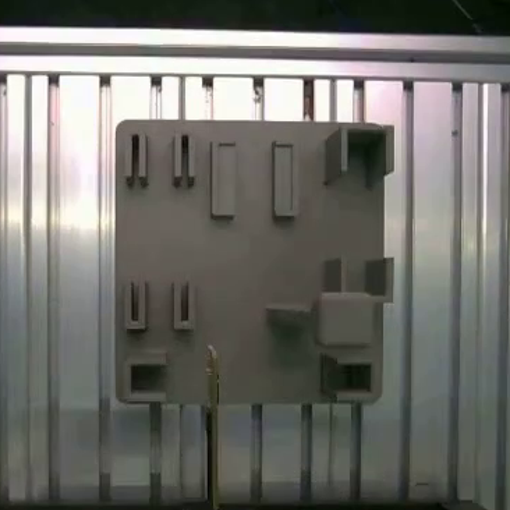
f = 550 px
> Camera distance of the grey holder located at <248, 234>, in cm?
It's 42.3 cm away.
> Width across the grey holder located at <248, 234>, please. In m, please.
0.200 m wide.
